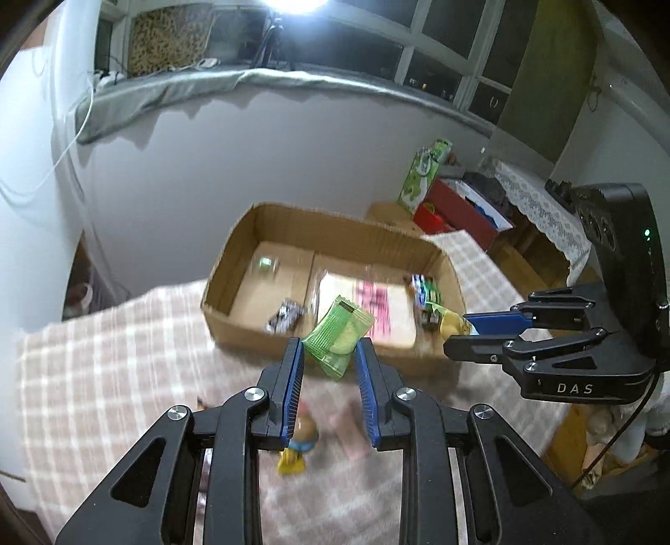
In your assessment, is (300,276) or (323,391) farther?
(300,276)

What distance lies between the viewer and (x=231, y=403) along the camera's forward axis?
7.2 centimetres

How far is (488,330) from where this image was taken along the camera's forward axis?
0.540 ft

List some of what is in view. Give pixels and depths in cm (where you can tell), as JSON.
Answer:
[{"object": "box", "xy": [326, 235], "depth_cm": 32.8}, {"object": "counter", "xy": [104, 377]}, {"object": "green wafer pack", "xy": [338, 336], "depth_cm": 12.6}]

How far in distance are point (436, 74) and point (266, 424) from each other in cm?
209.9

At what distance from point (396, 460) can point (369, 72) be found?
1703mm

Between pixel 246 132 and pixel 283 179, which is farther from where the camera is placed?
pixel 283 179

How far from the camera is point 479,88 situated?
1.39m

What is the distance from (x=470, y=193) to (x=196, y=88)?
93.7 centimetres

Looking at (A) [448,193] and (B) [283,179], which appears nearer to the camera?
(B) [283,179]

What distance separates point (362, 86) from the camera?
1.824 ft

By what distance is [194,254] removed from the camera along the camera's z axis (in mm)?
712

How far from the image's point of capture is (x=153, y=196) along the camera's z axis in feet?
1.69

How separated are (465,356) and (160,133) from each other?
2.166 feet

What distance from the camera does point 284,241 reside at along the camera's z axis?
33.5cm

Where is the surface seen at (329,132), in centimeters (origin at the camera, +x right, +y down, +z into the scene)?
(-0.2, -40.6, 63.4)

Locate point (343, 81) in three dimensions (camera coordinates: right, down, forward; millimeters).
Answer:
(34, -517, 531)

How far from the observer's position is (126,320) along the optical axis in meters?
0.22
